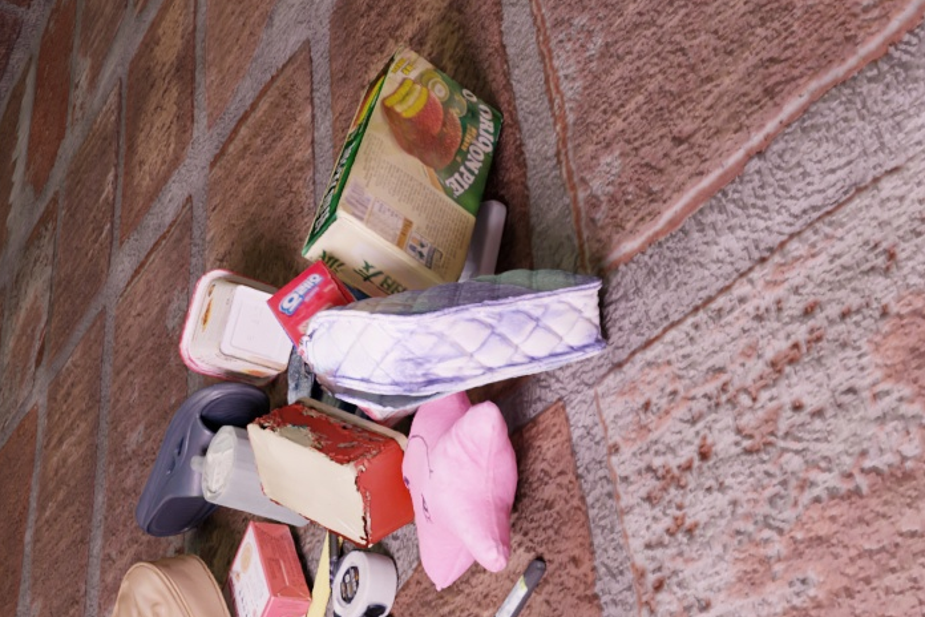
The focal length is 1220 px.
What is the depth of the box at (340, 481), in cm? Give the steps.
Opposite edges: (248, 437), (411, 499)
Physical size across the view: about 15.2 cm
Apparent size = sqrt((411 - 248)^2 + (499 - 437)^2) = 174 px
Distance from the camera = focal length * physical size / apparent size = 1220 * 15.2 / 174 = 106.6 cm
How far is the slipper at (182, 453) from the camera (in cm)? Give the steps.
Opposite edges: (236, 382), (152, 536)
Physical size across the view: about 19.6 cm
Apparent size = sqrt((236 - 152)^2 + (536 - 382)^2) = 175 px
Distance from the camera = focal length * physical size / apparent size = 1220 * 19.6 / 175 = 136.6 cm
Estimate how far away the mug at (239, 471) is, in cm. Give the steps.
Opposite edges: (224, 426), (292, 526)
Physical size across the view: about 12.3 cm
Apparent size = sqrt((292 - 224)^2 + (526 - 426)^2) = 121 px
Distance from the camera = focal length * physical size / apparent size = 1220 * 12.3 / 121 = 124.0 cm
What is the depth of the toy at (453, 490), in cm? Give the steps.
Opposite edges: (455, 393), (493, 572)
Physical size across the view: about 14.0 cm
Apparent size = sqrt((493 - 455)^2 + (572 - 393)^2) = 183 px
Distance from the camera = focal length * physical size / apparent size = 1220 * 14.0 / 183 = 93.3 cm
